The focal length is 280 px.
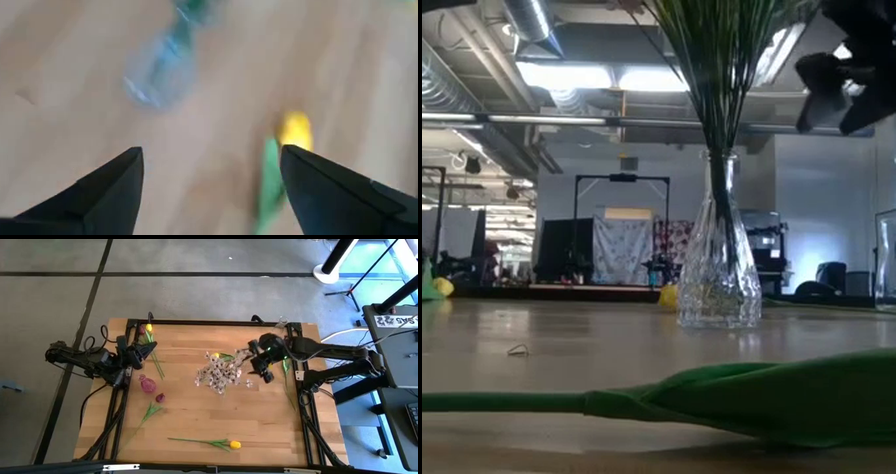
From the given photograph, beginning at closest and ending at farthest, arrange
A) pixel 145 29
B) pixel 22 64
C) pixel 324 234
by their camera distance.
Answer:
pixel 324 234 < pixel 22 64 < pixel 145 29

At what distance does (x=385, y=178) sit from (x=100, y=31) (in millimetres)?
398

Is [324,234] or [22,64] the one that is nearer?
[324,234]

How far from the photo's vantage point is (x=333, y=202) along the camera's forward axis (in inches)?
3.07

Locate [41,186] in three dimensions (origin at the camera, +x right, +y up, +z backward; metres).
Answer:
(-0.150, -0.062, -0.239)

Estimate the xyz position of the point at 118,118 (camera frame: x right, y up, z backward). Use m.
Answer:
(-0.093, 0.000, -0.282)

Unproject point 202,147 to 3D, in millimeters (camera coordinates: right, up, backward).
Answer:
(-8, -32, -308)

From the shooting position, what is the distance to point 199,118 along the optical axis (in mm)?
317

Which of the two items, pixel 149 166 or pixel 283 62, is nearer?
pixel 149 166

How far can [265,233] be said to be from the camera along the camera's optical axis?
307 millimetres

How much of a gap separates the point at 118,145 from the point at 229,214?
13.5 centimetres

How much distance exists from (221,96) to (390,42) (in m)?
0.324

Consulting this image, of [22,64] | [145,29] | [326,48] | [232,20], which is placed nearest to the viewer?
[22,64]

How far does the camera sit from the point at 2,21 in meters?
0.263

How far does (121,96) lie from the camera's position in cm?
28.9

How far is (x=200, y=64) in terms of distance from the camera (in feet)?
1.102

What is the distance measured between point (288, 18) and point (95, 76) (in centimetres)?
28.0

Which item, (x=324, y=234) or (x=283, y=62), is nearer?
(x=324, y=234)

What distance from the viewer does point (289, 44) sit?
0.397m

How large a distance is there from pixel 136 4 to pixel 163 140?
0.167 m

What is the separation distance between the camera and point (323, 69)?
40.6 centimetres

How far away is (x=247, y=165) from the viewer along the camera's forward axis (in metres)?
0.322

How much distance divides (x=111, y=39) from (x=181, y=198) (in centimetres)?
18.7
